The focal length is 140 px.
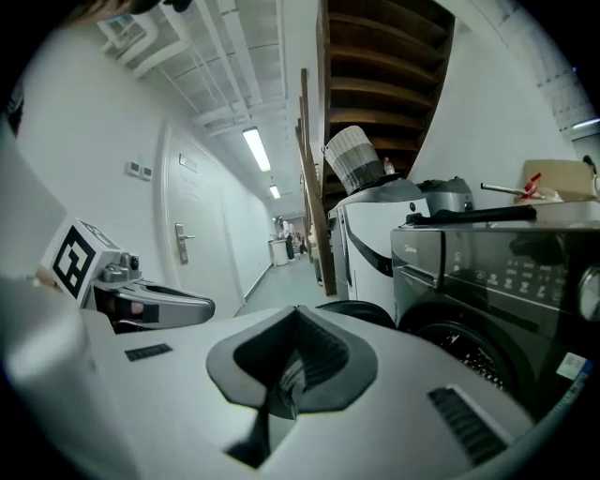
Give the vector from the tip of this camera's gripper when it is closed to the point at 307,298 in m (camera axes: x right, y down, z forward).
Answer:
(0.107, 0.758, 1.732)

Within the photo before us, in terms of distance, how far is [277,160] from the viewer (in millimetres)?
2861

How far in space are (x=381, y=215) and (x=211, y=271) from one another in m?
1.579

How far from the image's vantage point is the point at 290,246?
163.07 inches

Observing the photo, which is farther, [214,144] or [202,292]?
[214,144]

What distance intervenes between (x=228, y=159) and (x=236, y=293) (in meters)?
2.142

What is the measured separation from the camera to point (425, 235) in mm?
264

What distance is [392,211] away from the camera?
0.648 meters

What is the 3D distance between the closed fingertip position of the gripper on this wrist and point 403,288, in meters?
0.431

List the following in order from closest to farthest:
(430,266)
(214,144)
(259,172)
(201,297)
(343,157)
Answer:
1. (201,297)
2. (430,266)
3. (343,157)
4. (214,144)
5. (259,172)

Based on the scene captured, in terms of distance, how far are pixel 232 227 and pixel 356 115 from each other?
6.777 ft

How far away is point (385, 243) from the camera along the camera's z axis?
0.668 meters

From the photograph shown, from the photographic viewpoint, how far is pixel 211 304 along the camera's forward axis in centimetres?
12.9

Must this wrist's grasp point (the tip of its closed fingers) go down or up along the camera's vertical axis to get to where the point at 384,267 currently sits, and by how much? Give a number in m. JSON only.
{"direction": "down", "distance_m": 0.096}

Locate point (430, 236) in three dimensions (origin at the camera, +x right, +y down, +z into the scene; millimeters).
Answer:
(286, -5, 247)

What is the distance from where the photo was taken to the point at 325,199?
179.5 cm

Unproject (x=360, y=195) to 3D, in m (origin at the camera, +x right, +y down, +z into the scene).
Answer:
(0.349, -0.254, 0.771)

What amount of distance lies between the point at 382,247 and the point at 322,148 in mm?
1058

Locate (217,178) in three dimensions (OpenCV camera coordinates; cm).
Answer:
(-114.5, -83.9, 171.6)

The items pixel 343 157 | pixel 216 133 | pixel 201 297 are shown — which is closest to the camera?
pixel 201 297

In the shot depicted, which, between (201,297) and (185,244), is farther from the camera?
(185,244)

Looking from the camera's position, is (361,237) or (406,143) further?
(406,143)

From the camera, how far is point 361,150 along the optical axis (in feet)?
2.689

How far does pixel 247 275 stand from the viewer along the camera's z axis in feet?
7.403

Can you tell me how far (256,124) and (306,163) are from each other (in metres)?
1.002

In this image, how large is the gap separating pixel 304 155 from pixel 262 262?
8.150 feet

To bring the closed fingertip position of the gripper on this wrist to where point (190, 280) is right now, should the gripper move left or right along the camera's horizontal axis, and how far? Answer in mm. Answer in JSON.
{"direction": "left", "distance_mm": 928}
